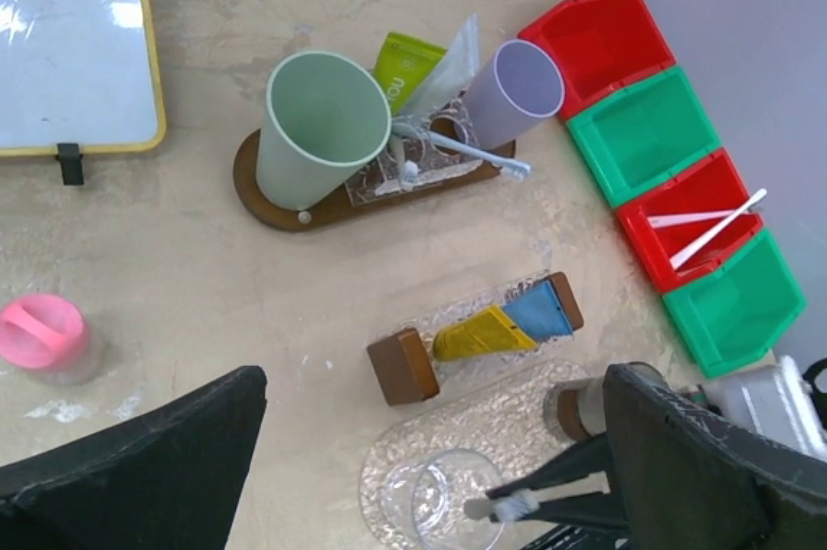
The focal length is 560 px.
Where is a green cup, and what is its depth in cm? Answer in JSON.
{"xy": [327, 111], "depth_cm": 44.6}
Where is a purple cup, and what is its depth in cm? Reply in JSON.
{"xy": [522, 87], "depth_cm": 56.1}
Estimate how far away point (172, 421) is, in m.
0.10
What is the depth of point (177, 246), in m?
0.46
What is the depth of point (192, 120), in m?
0.49
